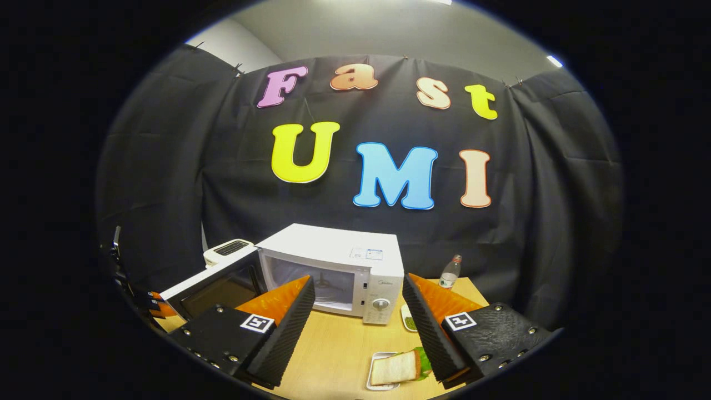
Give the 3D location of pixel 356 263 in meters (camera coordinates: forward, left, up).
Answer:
(0.400, 0.001, -0.160)

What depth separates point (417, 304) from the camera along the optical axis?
0.10 metres

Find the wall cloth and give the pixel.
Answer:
[166,166]

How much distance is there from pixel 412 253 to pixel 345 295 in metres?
0.36

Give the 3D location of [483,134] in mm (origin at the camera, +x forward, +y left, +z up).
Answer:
(633, -614, 380)

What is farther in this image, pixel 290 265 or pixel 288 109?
pixel 288 109

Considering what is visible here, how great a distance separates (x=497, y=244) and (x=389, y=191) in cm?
63.2

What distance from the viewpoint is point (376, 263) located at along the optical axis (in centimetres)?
40.8

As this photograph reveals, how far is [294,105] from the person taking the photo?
0.68 meters

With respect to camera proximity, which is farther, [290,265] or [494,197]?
[494,197]

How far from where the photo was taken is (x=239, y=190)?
0.73 meters

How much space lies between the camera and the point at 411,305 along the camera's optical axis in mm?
111

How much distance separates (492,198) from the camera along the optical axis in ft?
2.14

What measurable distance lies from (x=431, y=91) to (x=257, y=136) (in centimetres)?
88.6

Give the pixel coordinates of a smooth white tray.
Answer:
[386, 386]

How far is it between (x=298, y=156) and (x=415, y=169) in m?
0.49

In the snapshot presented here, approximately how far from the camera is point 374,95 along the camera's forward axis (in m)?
0.66

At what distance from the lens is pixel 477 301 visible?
45.0 centimetres

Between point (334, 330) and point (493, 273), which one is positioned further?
point (493, 273)
